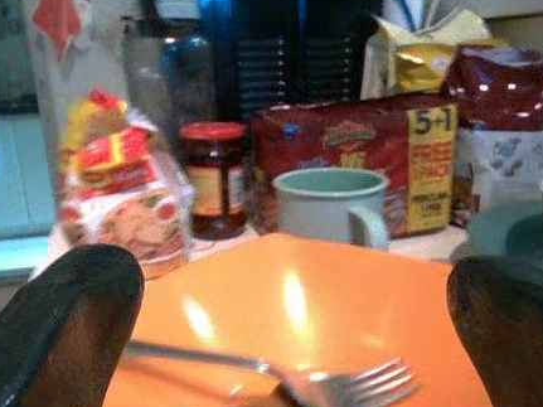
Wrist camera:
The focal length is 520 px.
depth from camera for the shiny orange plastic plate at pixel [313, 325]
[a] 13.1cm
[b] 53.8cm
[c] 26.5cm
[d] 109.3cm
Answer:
c
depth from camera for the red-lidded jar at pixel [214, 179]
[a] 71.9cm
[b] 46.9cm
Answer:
b
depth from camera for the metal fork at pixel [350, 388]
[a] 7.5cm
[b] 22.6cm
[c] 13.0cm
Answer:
b
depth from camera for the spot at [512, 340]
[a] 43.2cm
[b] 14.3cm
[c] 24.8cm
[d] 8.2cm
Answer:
d
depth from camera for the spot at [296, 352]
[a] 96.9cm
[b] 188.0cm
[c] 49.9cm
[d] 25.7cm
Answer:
d
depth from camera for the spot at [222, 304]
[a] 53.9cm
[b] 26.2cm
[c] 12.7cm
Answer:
b
